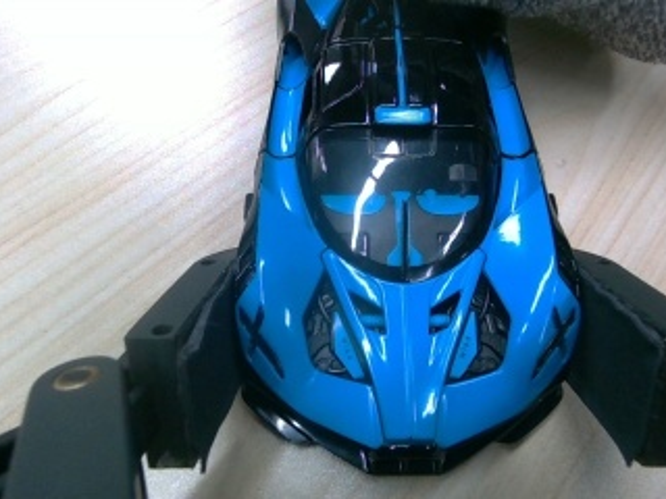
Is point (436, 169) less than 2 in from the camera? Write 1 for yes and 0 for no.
0
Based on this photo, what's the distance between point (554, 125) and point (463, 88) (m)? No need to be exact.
About 0.07 m.
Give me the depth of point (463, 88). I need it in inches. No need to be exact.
About 3 in.
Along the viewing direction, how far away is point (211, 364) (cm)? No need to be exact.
About 7 cm.
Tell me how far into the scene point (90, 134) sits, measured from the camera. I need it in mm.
About 142 mm.
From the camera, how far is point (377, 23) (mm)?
About 96 mm.
